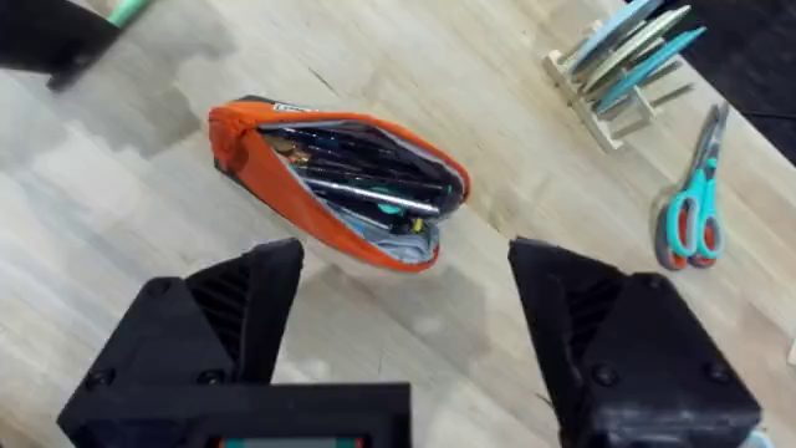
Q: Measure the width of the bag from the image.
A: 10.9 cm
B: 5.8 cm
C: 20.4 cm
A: A
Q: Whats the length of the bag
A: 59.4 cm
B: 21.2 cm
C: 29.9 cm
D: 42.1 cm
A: B
